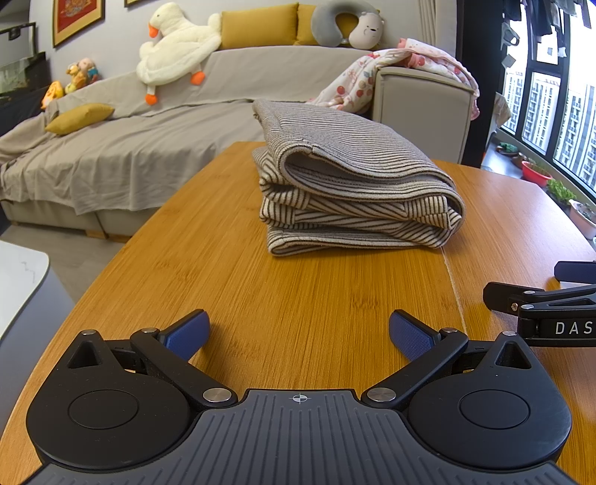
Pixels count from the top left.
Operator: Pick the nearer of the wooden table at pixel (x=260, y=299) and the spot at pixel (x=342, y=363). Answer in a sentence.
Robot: In the depth comparison of the wooden table at pixel (x=260, y=299) and the spot at pixel (x=342, y=363), the closer one is the spot at pixel (x=342, y=363).
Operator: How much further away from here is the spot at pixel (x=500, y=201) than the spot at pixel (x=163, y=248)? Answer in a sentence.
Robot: The spot at pixel (x=500, y=201) sits deeper in the scene than the spot at pixel (x=163, y=248), by 75 millimetres.
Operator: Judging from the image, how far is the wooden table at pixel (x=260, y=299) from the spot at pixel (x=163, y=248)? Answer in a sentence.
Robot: A straight line from the wooden table at pixel (x=260, y=299) to the spot at pixel (x=163, y=248) would be 100 millimetres long.
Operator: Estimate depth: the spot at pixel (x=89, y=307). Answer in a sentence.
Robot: The estimated depth of the spot at pixel (x=89, y=307) from the camera is 155 millimetres.
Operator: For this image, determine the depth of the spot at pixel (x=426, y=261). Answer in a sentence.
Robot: From where the picture was taken, the spot at pixel (x=426, y=261) is about 196 millimetres away.
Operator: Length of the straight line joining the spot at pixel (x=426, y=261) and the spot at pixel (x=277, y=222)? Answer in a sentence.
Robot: The spot at pixel (x=277, y=222) lies at a distance from the spot at pixel (x=426, y=261) of about 116 millimetres.
